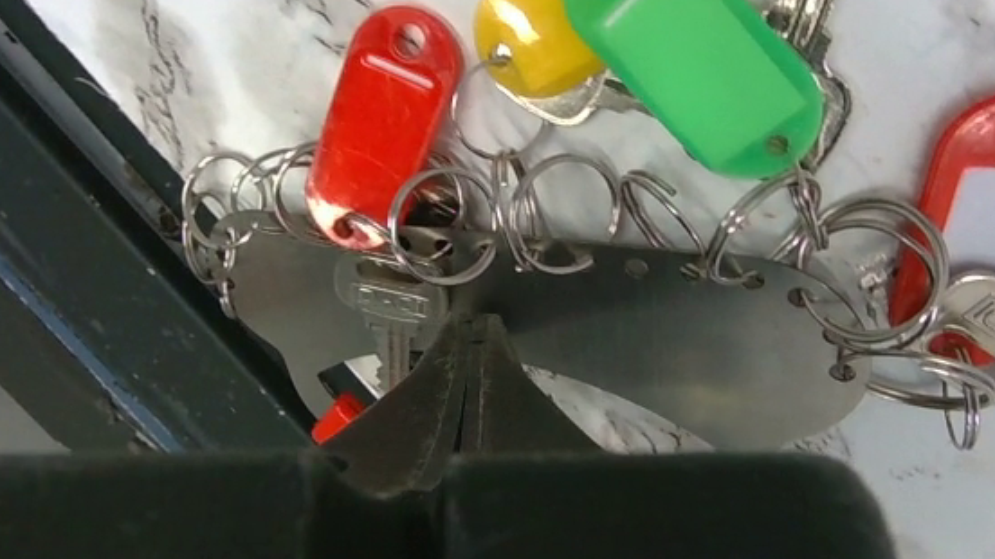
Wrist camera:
Lengthwise, the red-headed key at pixel (401, 74) comes in at around 5.0 centimetres.
In the comparison between the red-headed key at pixel (401, 74) and the green-headed key at pixel (673, 29), the closer to the camera is the green-headed key.
For the red-headed key at pixel (401, 74), the width is 2.1 centimetres.
